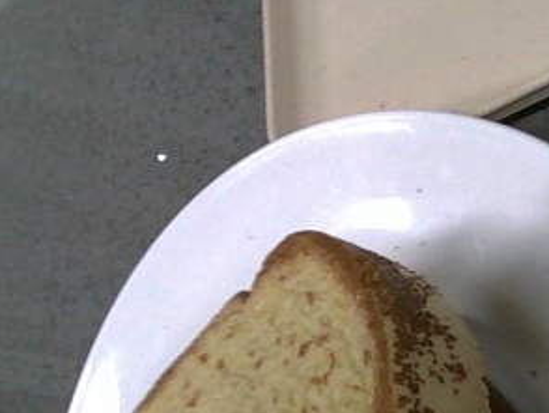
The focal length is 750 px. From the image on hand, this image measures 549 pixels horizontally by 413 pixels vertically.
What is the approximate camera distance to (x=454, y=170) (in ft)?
0.521

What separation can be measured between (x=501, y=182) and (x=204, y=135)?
0.175 metres

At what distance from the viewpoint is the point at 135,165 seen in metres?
0.342

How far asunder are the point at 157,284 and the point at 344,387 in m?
0.131

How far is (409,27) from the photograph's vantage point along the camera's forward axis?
229 mm

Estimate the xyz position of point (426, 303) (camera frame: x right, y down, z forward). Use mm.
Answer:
(21, 13, 100)

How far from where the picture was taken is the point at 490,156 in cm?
15.0

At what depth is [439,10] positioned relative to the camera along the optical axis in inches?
8.74

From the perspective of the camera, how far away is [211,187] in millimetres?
219

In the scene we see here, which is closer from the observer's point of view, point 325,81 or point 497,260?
point 497,260

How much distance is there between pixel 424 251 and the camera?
170 mm

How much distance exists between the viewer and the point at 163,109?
0.336 metres

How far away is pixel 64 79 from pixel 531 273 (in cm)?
33.8

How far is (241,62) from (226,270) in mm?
111

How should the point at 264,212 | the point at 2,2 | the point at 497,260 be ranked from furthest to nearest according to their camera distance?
1. the point at 2,2
2. the point at 264,212
3. the point at 497,260

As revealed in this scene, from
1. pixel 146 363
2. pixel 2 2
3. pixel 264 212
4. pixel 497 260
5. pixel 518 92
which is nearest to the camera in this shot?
pixel 497 260

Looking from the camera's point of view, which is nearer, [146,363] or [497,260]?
[497,260]

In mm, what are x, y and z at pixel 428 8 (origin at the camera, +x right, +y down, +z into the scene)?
(46, -59, 226)

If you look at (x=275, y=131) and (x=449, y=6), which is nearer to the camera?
(x=449, y=6)

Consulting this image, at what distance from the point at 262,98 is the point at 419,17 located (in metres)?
0.074

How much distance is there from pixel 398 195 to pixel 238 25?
157 mm

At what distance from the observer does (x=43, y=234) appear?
0.397 metres

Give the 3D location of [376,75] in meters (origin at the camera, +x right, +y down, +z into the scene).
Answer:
(0.032, -0.040, 0.234)
